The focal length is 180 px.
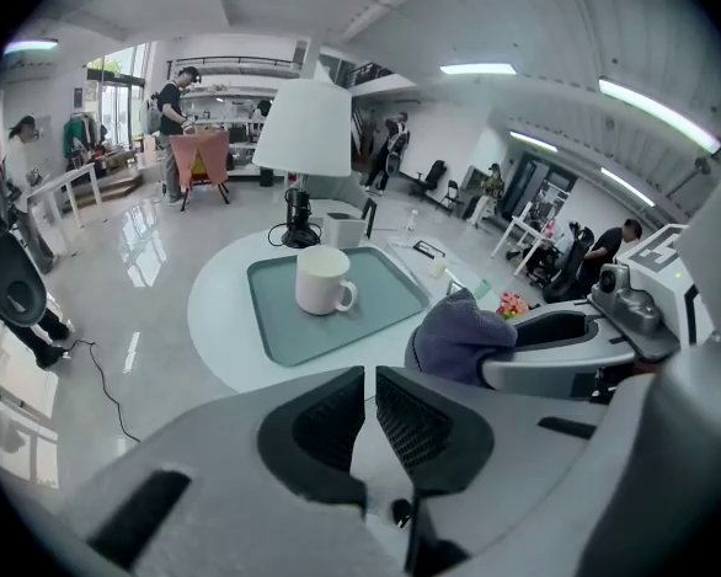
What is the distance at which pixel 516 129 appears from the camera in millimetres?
2773

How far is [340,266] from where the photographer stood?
0.922 ft

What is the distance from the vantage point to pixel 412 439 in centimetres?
7.8

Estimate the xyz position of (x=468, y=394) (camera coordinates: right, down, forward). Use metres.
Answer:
(0.046, 0.047, 0.068)

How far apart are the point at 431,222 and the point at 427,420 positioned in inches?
145.17

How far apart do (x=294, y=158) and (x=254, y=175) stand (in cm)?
336.4

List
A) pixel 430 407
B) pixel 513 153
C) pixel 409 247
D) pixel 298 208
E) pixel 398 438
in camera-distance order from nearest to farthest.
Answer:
pixel 430 407 → pixel 398 438 → pixel 298 208 → pixel 409 247 → pixel 513 153

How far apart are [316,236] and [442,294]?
2.195ft

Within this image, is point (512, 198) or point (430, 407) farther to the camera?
point (512, 198)

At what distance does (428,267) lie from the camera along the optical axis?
102.7 centimetres

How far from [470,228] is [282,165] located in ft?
14.648

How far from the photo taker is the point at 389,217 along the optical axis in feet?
9.456

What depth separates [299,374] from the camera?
23.9cm

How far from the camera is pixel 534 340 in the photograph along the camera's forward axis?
0.114 meters

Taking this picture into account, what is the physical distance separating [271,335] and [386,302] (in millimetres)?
229

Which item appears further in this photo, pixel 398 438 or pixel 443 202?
pixel 443 202

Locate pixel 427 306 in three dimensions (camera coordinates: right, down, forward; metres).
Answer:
(0.146, 0.042, 0.393)

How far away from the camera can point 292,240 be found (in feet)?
1.444

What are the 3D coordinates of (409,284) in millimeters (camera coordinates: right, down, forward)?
(117, -8, 438)

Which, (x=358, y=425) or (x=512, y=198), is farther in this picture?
(x=512, y=198)

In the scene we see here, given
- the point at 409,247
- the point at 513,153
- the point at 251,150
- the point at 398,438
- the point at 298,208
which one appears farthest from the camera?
the point at 513,153

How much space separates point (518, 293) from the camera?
7.083 ft

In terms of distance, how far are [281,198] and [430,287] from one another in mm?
2375
